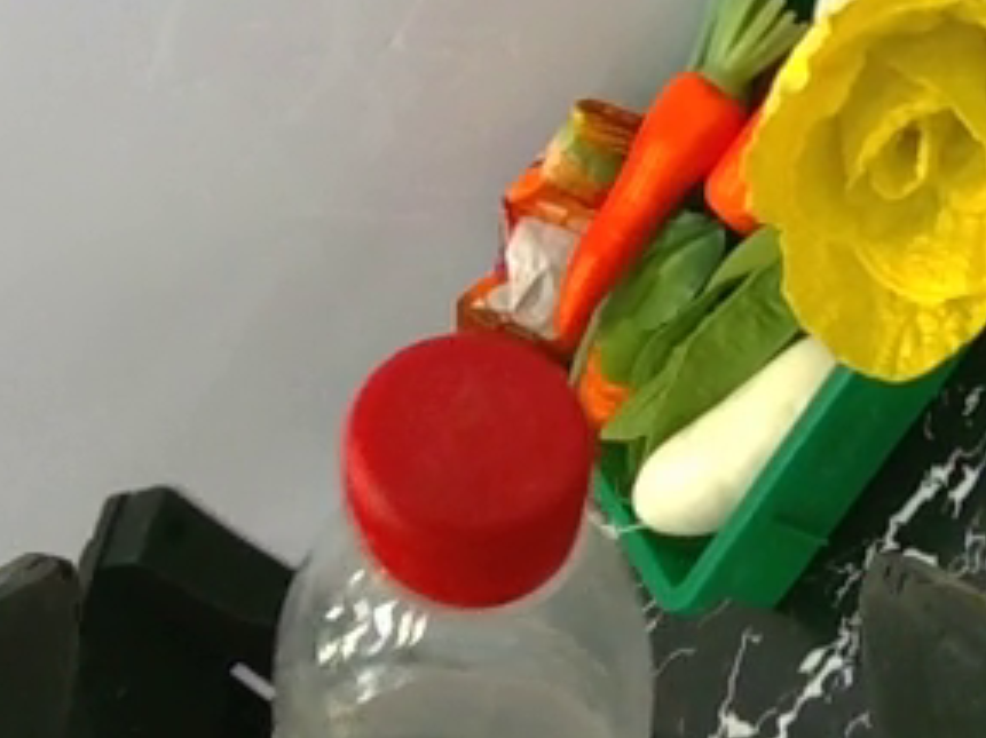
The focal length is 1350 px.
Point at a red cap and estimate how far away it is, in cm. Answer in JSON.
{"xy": [465, 451], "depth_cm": 16.2}
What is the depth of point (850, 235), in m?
0.50
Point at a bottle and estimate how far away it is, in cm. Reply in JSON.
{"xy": [465, 657], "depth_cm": 19.8}
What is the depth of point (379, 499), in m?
0.16
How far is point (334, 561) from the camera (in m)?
0.20
